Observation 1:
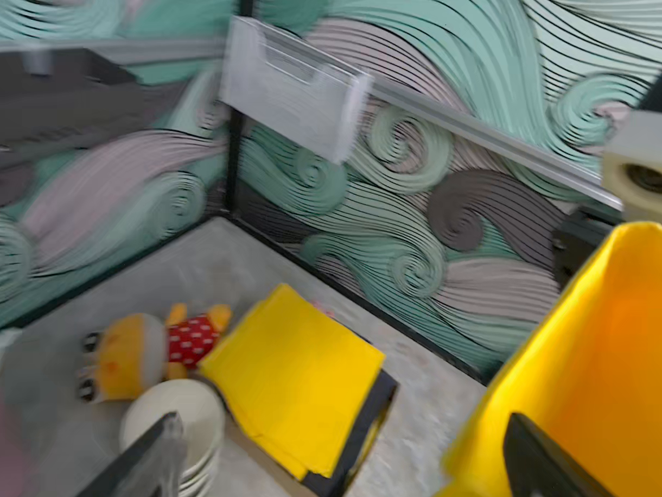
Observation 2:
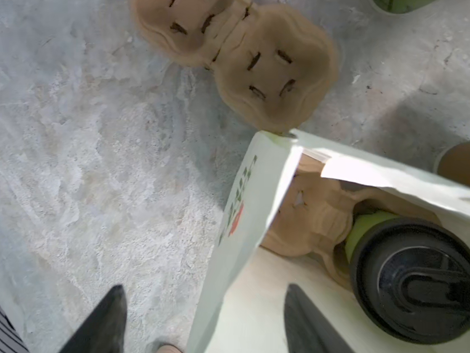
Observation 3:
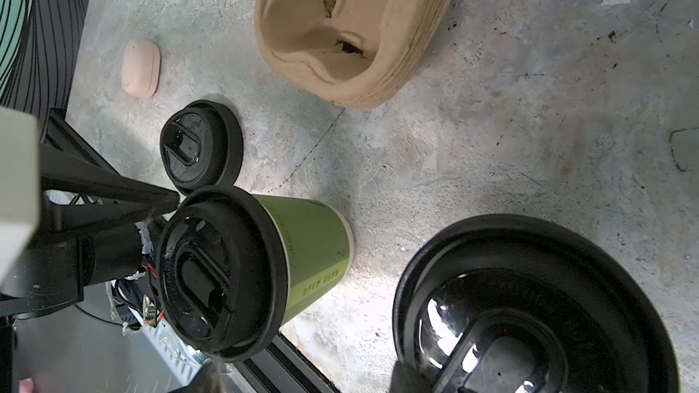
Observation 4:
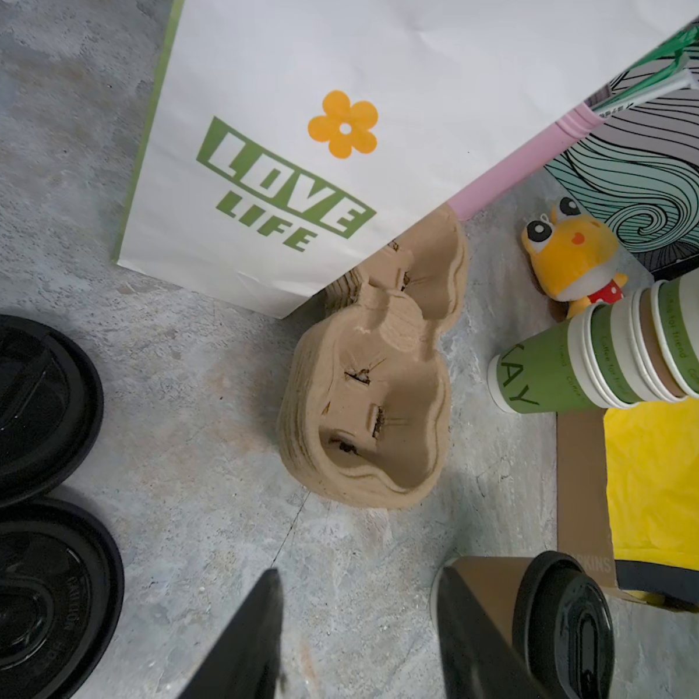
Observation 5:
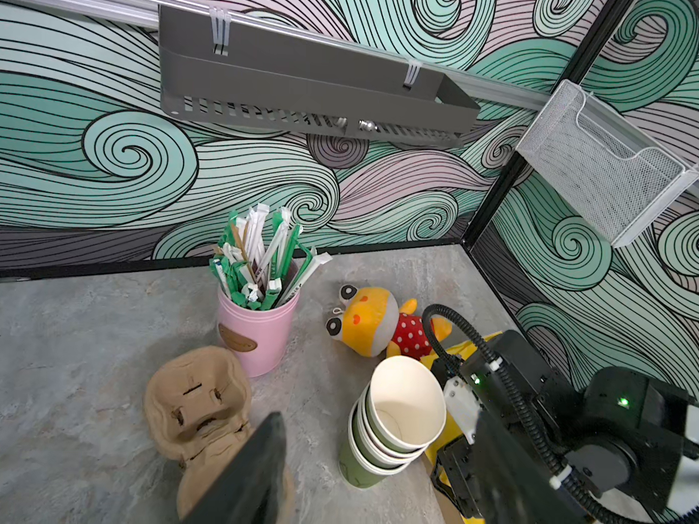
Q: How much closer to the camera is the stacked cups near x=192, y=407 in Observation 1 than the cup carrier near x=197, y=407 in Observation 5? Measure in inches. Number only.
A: 2.4
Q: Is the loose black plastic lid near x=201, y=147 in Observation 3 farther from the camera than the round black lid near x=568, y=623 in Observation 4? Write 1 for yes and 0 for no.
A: 1
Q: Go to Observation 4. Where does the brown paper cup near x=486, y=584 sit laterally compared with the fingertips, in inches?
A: 3.5 to the right
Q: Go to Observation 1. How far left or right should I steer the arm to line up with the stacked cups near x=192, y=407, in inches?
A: 6.0 to the left
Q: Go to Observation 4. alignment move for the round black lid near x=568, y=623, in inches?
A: 5.0 to the right, 5.8 down
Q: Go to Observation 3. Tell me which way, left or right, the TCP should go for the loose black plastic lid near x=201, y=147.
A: left
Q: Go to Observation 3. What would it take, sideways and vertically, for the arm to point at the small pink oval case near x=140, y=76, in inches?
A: 6.8 to the left, 0.1 up
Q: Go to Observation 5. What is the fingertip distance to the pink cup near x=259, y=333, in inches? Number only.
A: 15.4
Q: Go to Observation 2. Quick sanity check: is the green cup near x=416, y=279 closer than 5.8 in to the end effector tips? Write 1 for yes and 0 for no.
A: 0
